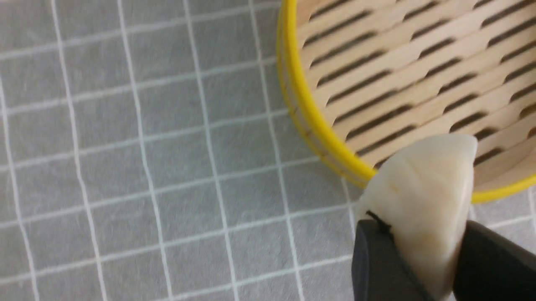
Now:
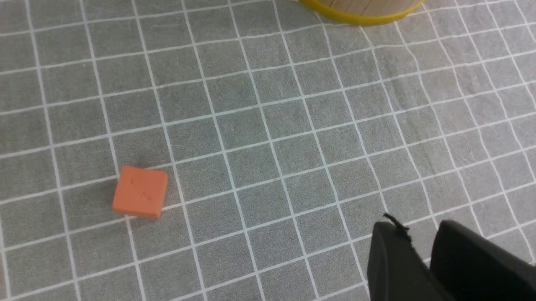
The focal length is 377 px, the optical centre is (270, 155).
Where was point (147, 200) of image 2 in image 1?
out of view
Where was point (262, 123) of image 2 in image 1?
out of view
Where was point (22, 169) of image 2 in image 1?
out of view
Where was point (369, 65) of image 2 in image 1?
hidden
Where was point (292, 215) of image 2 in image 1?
out of view
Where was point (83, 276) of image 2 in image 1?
out of view
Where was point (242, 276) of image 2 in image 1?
out of view
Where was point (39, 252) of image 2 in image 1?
out of view
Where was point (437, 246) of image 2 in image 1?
on the gripper
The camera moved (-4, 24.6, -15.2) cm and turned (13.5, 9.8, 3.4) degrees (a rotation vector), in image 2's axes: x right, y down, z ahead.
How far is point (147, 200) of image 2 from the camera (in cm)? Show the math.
Match in image 1: out of view, so can't triangulate
Depth ≈ 30.8 cm
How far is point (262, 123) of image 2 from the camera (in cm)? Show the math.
Match in image 1: out of view, so can't triangulate
Depth ≈ 38.9 cm
